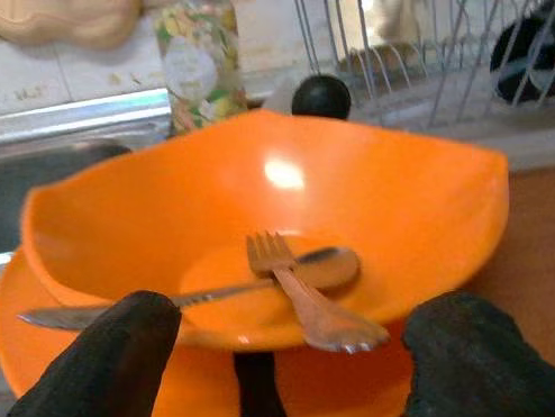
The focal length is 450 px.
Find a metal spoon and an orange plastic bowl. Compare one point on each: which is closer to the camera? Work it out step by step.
Metal spoon: at (327, 269), depth ≈ 21.8 cm
Orange plastic bowl: at (245, 184), depth ≈ 27.1 cm
Compare the depths: 21.8 < 27.1
Answer: metal spoon
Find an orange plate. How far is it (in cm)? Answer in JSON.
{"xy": [337, 410], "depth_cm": 15.6}
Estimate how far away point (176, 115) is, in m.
0.484
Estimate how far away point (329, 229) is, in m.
0.250
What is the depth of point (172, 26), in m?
0.429
